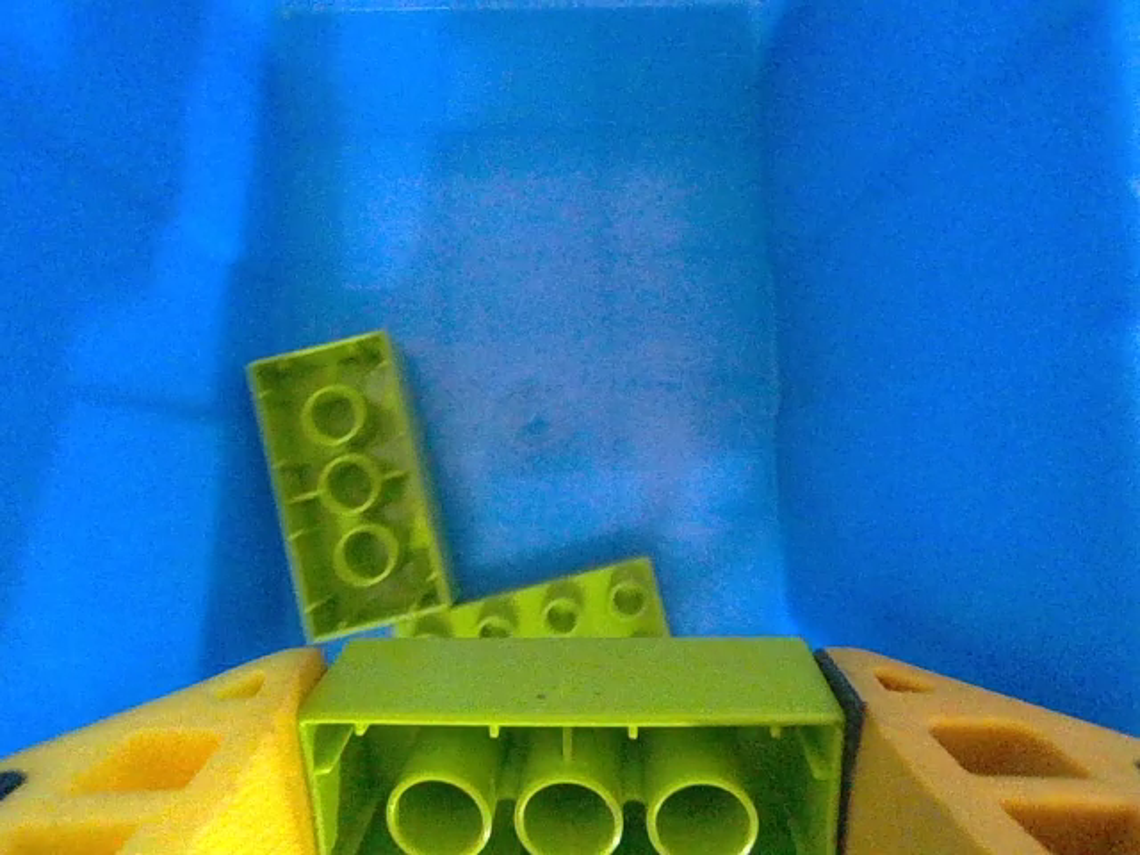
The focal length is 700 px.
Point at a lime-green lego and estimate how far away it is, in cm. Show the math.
Pixel: (465, 747)
Endpoints: (303, 746), (841, 746)
Size in the image = 841 − 303 = 538 px
Real size ≈ 6.2 cm
Distance = focal length × real size / size in the image = 700 × 6.2 / 538 = 8.1 cm
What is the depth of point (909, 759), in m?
0.066
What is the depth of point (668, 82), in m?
0.185
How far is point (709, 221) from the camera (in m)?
0.184
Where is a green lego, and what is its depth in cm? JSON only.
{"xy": [611, 601], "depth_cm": 16.5}
